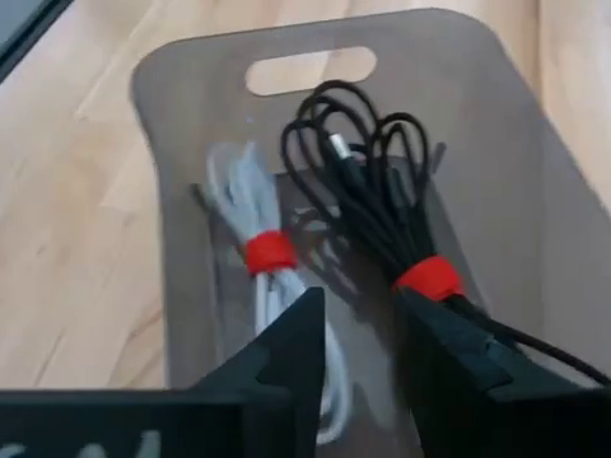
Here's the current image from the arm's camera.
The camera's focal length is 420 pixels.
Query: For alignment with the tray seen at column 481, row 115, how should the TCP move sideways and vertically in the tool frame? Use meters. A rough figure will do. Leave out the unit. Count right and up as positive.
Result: 0.06, 0.04
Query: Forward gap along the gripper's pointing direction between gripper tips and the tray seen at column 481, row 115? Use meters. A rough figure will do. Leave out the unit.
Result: 0.09
